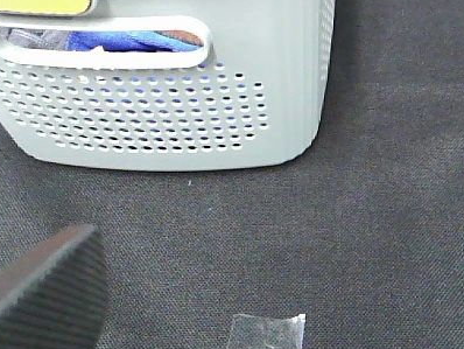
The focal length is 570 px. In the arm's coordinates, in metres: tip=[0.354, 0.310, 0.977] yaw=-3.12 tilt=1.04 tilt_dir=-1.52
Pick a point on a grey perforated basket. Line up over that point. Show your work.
Grey perforated basket: pixel (180, 98)
Spot straight below the gripper: below the image
Error right in the image ~ -0.087 m
Error up in the image ~ 0.176 m
Image right, in the arm's axes = (cos(yaw), sin(yaw)) = (cos(-3.12), sin(-3.12)) = (-1.000, -0.022)
Image up, in the arm's axes = (-sin(yaw), cos(yaw)) = (0.022, -1.000)
Move = error right * image right + error up * image up = -0.087 * (-1.000, -0.022) + 0.176 * (0.022, -1.000) = (0.091, -0.174) m
Goal = tip + move = (0.354, 0.310) + (0.091, -0.174) = (0.445, 0.136) m
Length of the move = sqrt(0.091**2 + (-0.174)**2) = 0.196 m
Already lined up (within 0.02 m)? 0.196 >= 0.02, so no
